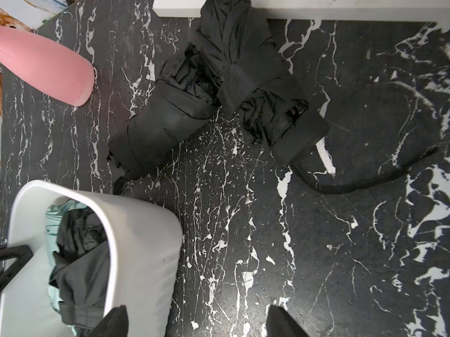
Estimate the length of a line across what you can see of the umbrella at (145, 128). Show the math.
Physical size ≈ 15.6 cm
Edge pixels: (111, 159), (206, 73)
Apparent size = √((206 - 111)² + (159 - 73)²) = 128 px
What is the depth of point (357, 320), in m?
0.205
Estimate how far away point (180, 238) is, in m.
0.283
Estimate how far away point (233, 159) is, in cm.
26.6
